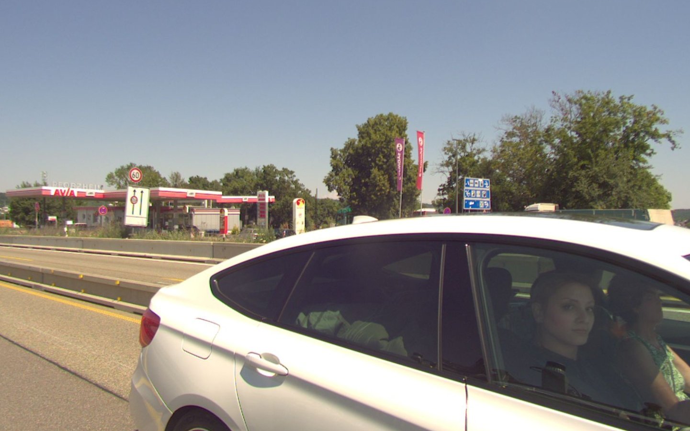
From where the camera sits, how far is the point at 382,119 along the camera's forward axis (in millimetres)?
40655

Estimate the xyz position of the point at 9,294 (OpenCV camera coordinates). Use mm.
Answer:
(-6989, 1606, 9639)

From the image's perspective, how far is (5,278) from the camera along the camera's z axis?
1180 centimetres

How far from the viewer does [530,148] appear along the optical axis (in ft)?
171

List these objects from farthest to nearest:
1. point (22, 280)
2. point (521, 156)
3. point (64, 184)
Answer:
point (64, 184) > point (521, 156) > point (22, 280)

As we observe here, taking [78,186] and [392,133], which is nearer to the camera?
[392,133]

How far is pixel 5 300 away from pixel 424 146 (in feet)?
97.4

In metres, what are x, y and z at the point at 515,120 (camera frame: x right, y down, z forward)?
(18.46, -10.03, 52.58)

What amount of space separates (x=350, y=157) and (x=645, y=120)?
95.6ft

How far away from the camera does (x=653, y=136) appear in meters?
46.7

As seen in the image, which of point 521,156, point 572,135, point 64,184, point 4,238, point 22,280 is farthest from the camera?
point 64,184

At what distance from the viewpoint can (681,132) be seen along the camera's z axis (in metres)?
45.6

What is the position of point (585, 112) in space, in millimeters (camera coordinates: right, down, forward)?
(21165, -8833, 43075)

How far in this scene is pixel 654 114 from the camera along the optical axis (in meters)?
48.2

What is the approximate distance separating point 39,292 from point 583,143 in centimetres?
4948

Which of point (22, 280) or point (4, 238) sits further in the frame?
point (4, 238)

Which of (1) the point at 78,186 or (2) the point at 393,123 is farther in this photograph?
(1) the point at 78,186

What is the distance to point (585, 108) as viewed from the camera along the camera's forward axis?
43150 mm

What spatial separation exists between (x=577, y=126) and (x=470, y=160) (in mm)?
14922

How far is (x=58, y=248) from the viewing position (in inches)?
1087

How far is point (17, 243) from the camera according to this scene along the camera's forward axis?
32093 mm

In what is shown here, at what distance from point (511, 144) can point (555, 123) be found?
15.0ft

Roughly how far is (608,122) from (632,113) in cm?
696
